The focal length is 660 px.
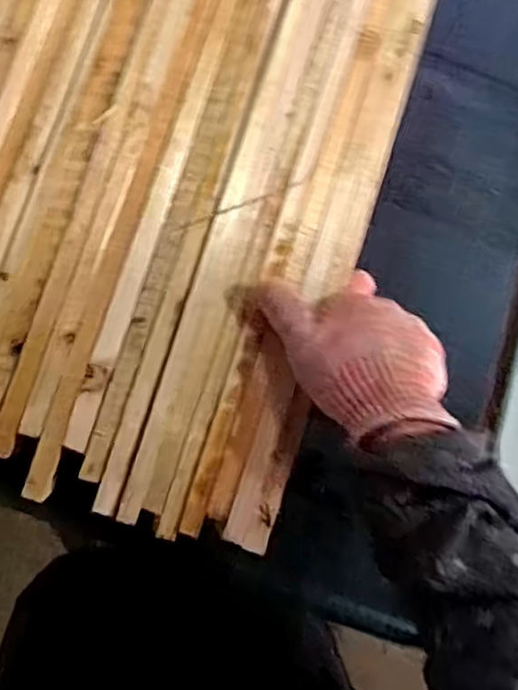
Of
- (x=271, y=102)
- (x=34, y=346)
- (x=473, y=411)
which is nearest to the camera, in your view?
(x=34, y=346)

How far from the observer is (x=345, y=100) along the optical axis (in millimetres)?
531

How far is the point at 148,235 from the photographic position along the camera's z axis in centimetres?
49.5

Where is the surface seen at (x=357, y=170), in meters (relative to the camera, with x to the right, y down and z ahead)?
(0.078, -0.140, 0.528)

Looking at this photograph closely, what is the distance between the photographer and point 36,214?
48.0cm

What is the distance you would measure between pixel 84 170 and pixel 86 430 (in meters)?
0.196

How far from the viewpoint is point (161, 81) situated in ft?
1.663

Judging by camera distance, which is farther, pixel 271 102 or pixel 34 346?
pixel 271 102

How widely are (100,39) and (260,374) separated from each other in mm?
293

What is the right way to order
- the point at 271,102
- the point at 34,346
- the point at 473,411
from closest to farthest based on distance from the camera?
the point at 34,346 → the point at 271,102 → the point at 473,411

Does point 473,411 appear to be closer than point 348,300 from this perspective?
No

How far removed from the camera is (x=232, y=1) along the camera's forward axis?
523 millimetres

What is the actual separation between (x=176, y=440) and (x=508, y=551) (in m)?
0.223

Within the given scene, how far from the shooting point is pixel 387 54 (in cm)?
54.0

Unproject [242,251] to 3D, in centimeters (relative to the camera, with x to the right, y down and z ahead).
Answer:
(-1.3, -7.2, 50.5)

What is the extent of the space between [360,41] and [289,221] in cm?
16.6

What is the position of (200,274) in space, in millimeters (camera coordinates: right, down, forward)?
(-44, -54, 498)

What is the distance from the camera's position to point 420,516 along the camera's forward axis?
0.430m

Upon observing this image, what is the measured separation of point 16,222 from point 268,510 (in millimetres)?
282

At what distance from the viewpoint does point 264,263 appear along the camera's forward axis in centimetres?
50.7

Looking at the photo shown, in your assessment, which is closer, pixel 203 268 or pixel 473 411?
pixel 203 268

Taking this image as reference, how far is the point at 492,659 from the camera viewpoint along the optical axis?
400 millimetres

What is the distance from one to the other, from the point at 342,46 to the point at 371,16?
37mm
